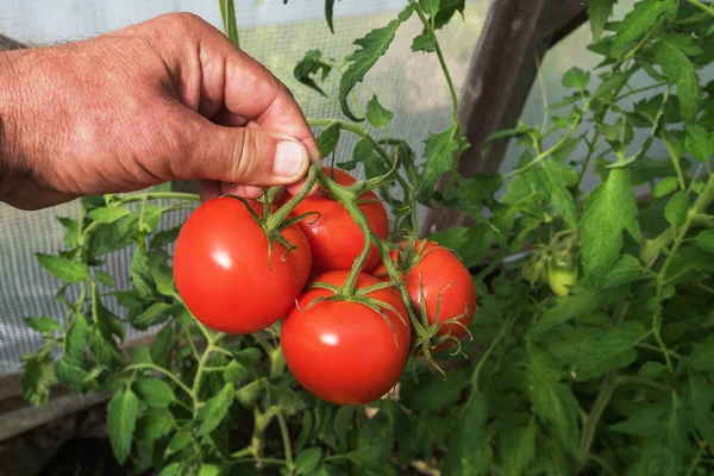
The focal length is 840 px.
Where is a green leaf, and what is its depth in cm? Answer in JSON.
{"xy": [608, 223], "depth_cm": 51.7}
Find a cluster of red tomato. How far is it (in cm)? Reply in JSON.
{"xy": [312, 314], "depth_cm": 40.3}
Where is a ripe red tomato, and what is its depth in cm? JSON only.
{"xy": [237, 268], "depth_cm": 39.4}
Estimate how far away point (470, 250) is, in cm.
61.1
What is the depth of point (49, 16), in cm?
59.1
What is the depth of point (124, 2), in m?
0.61
